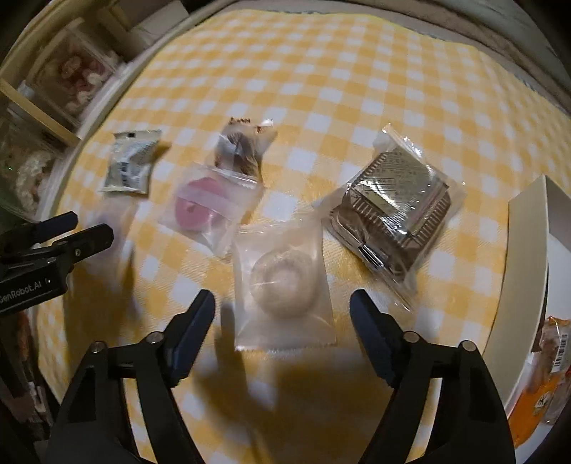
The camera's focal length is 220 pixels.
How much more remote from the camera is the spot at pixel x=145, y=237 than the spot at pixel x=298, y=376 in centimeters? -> 4.5 cm
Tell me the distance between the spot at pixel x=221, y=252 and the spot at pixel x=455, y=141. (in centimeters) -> 20.4 cm
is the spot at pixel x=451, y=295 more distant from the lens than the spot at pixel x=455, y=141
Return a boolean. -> False
